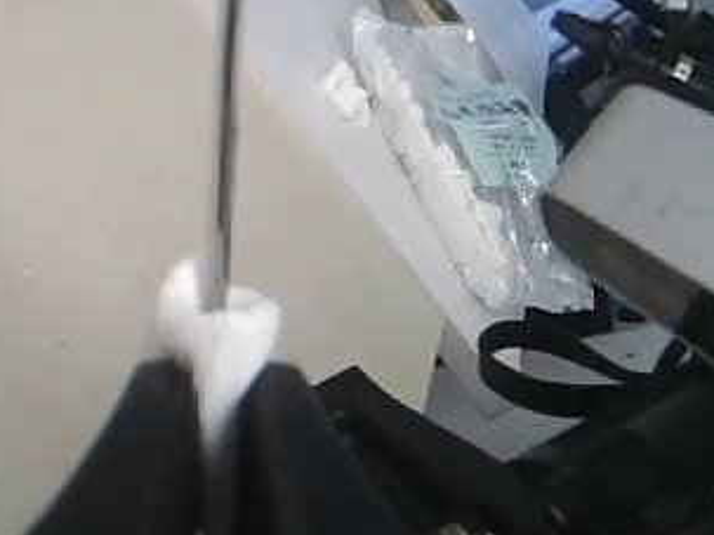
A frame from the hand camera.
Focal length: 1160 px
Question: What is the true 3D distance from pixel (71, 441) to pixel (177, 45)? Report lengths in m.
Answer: 0.361 m

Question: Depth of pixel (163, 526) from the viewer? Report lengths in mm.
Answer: 86 mm

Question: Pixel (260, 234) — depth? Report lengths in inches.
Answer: 26.8 in

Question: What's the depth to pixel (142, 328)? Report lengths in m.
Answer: 0.524 m

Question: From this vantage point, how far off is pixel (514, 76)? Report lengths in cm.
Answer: 167.5 cm

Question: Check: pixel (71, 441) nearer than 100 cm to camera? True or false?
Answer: true

